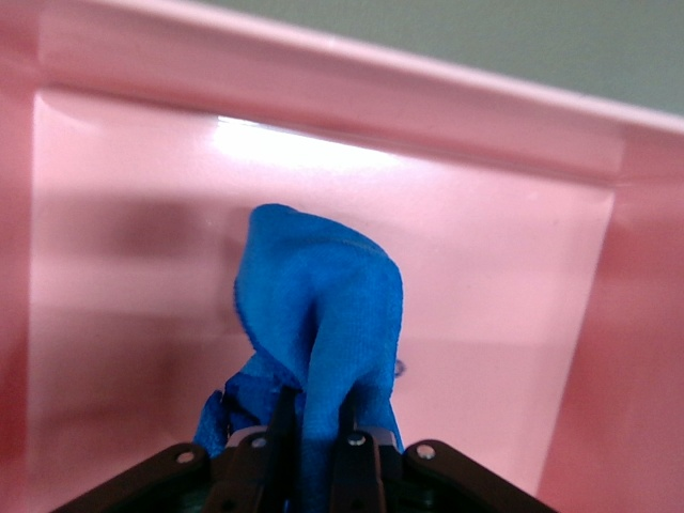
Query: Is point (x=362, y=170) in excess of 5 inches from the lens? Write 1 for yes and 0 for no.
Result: 1
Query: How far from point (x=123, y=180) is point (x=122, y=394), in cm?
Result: 10.4 centimeters
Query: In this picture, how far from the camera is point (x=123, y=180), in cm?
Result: 18.1 centimeters
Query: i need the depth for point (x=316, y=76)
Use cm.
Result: 12.7 centimeters
